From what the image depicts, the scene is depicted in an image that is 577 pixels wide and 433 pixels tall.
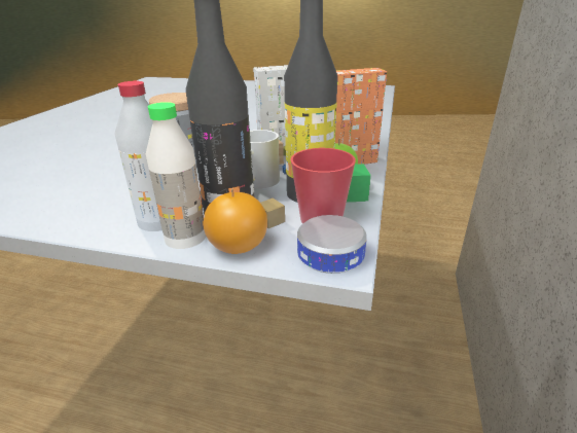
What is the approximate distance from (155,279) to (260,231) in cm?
133.3

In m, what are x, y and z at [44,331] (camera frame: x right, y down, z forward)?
(-0.890, 0.421, 1.417)

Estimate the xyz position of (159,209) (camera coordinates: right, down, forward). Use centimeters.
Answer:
(-16.1, -0.9, 48.4)

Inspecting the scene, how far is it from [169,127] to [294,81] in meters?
0.183

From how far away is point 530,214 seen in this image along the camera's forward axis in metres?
0.907

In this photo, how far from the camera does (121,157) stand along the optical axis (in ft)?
1.639

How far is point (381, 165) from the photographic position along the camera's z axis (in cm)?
73.4

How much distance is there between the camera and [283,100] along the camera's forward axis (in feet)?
2.479

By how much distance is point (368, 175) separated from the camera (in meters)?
0.587

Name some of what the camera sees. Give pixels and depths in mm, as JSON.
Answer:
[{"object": "box", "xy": [360, 111], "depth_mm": 682}, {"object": "mug", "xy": [264, 158], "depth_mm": 631}, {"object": "bottle", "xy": [310, 84], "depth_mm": 514}, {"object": "cup", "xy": [321, 185], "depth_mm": 494}]

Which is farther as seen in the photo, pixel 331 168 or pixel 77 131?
pixel 77 131

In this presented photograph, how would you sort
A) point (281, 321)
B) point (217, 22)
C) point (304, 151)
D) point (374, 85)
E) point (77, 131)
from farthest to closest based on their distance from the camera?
point (281, 321), point (77, 131), point (374, 85), point (304, 151), point (217, 22)

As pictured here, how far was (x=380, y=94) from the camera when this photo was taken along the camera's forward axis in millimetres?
677

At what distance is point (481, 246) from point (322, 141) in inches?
38.14

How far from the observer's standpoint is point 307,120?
0.539 metres

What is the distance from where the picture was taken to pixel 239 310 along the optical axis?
1.493 m

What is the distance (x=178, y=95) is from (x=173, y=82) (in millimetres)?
884
